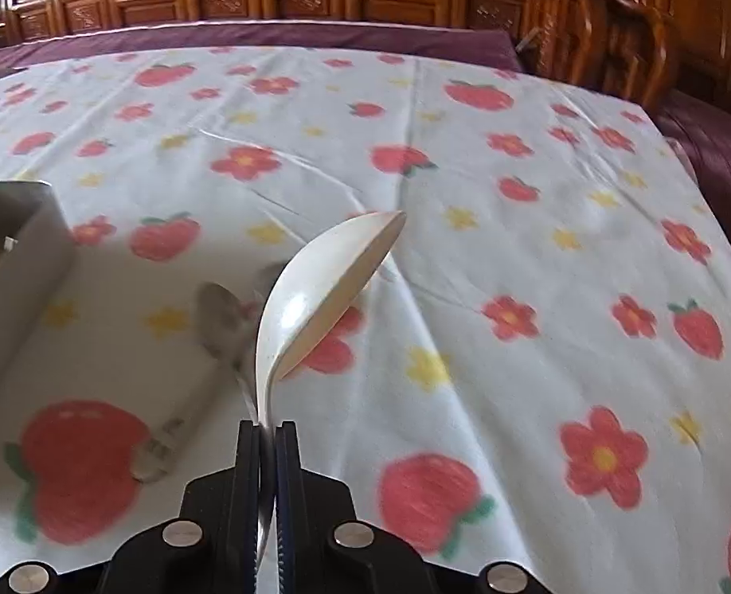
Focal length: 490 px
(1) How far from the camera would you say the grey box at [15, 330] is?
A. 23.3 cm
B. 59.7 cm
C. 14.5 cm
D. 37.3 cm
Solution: A
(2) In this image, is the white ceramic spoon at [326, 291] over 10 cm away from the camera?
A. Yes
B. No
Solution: A
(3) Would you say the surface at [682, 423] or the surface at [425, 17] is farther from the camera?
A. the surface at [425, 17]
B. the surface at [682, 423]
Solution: A
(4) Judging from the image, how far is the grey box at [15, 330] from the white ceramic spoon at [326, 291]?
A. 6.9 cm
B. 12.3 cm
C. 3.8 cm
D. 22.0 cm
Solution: D
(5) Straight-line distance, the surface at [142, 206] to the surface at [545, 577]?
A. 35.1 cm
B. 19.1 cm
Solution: A
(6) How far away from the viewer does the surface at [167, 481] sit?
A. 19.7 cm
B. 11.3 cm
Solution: A
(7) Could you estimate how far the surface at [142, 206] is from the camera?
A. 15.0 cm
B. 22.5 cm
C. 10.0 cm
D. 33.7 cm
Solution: D
